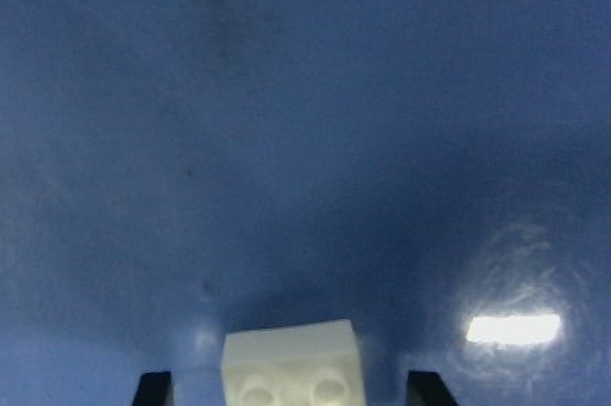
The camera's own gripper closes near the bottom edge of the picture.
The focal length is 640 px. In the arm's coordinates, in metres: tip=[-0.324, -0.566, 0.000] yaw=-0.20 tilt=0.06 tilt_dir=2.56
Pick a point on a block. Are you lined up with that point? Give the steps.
Block: at (292, 380)
Going straight down, the gripper lands at: (295, 399)
Error right in the picture ≈ -0.001 m
Error up in the picture ≈ 0.011 m
Picture right, in the arm's axes = (cos(yaw), sin(yaw)) = (cos(-0.20), sin(-0.20)) = (0.980, -0.199)
Picture up, in the arm's axes = (-sin(yaw), cos(yaw)) = (0.199, 0.980)
Move = error right * picture right + error up * picture up = -0.001 * (0.980, -0.199) + 0.011 * (0.199, 0.980) = (0.001, 0.011) m
New position = tip + move = (-0.324, -0.566) + (0.001, 0.011) = (-0.323, -0.555) m
Distance to move = sqrt(0.001^2 + 0.011^2) = 0.011 m
Lined up (within 0.02 m)? 0.011 < 0.02, so yes
